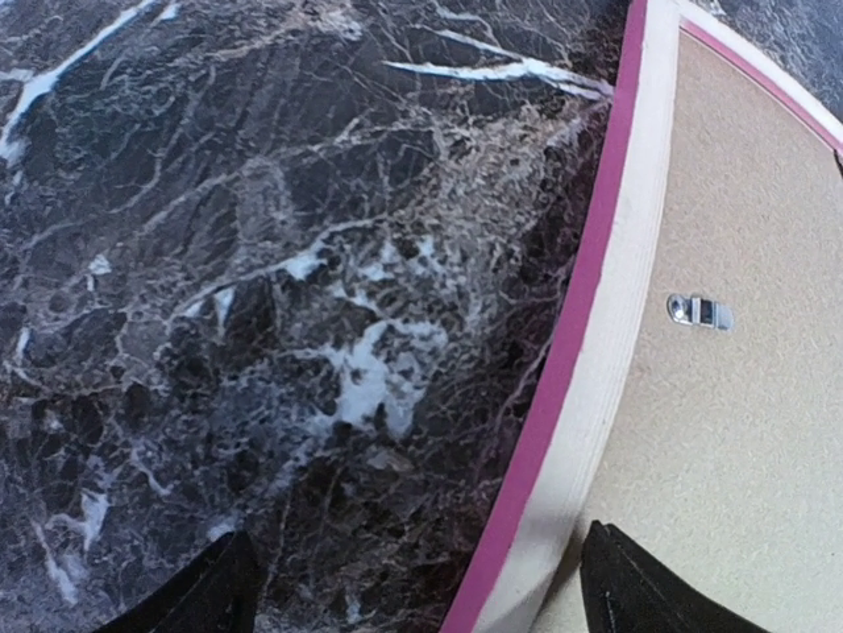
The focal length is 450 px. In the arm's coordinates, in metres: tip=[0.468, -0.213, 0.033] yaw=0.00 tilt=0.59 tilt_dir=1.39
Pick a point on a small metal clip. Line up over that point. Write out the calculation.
Small metal clip: at (689, 310)
Where the gripper would land: (413, 537)
Error right in the picture ≈ 0.083 m
Error up in the picture ≈ 0.058 m
Picture right, in the arm's axes = (cos(yaw), sin(yaw)) = (cos(0.00), sin(0.00)) = (1.000, 0.000)
Picture up, in the arm's axes = (-sin(yaw), cos(yaw)) = (0.000, 1.000)
Move = error right × picture right + error up × picture up = 0.083 × (1.000, 0.000) + 0.058 × (0.000, 1.000) = (0.083, 0.058) m
New position = tip + move = (0.468, -0.213) + (0.083, 0.058) = (0.551, -0.155) m
Distance to move = √(0.083² + 0.058²) = 0.101 m
Lined up before the move (within 0.02 m)? 0.101 ≥ 0.02, so no
